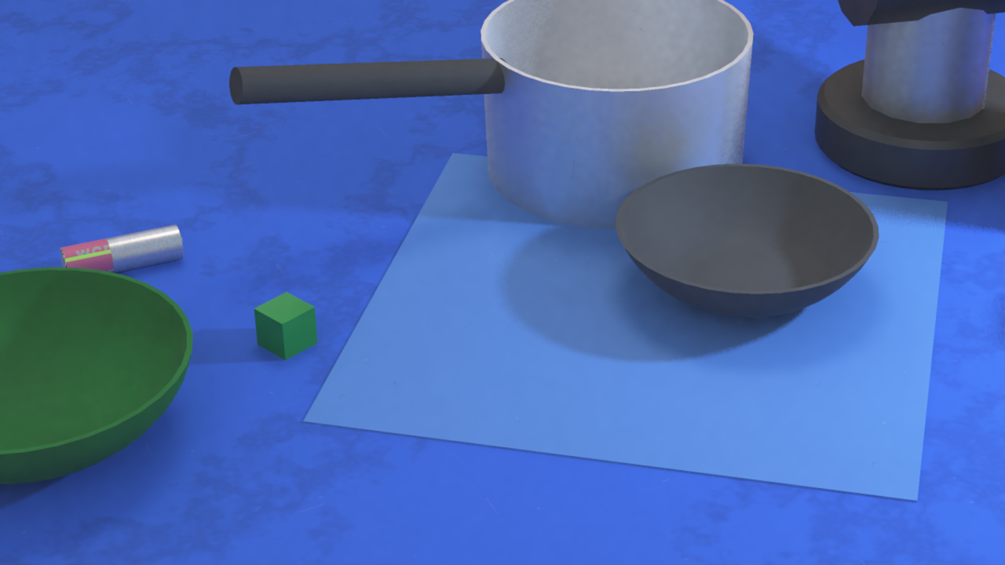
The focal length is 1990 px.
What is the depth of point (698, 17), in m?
1.303
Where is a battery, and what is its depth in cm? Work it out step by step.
Pixel: (126, 250)
Edge pixels: (62, 265), (182, 241)
Apparent size = sqrt((182 - 62)^2 + (265 - 241)^2) = 122 px
Physical size: about 7.2 cm
Depth = focal length * physical size / apparent size = 1990 * 7.2 / 122 = 117.4 cm
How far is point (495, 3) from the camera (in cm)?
152.4
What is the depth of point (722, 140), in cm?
122.4
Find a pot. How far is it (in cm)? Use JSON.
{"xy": [563, 126], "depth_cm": 119.4}
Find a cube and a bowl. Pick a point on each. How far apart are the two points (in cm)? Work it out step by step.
Cube: at (286, 326), depth: about 109.7 cm
Bowl: at (747, 238), depth: about 120.0 cm
Offset in the image plane: about 27.1 cm
Depth offset = 120.0 - 109.7 = 10.3 cm
Distance = sqrt(offset in the image plane^2 + depth offset^2) = sqrt(27.1^2 + 10.3^2) = 29.0 cm
